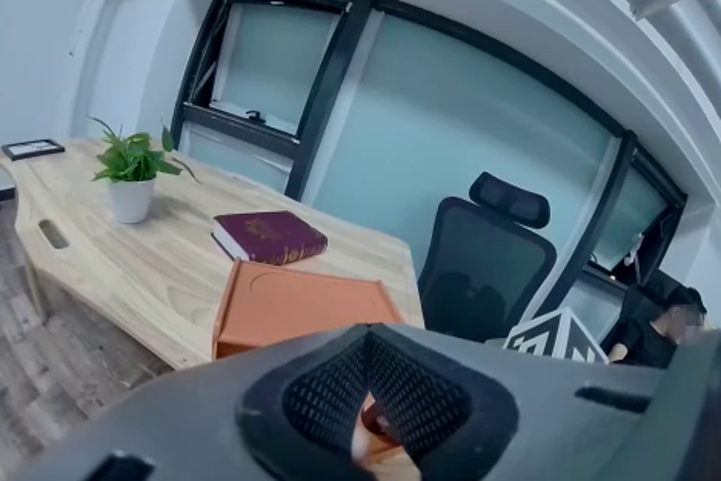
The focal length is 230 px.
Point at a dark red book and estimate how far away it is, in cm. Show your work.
Pixel: (271, 234)
Edge pixels: (214, 238), (326, 238)
Size in pixels = 326 - 214 = 112 px
Physical size ≈ 25.5 cm
Distance = focal length × physical size / size in pixels = 230 × 25.5 / 112 = 52.4 cm
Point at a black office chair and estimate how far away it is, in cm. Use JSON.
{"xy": [485, 268], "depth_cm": 84.1}
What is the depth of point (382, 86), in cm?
109.2
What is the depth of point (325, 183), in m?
1.25
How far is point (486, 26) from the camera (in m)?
0.84
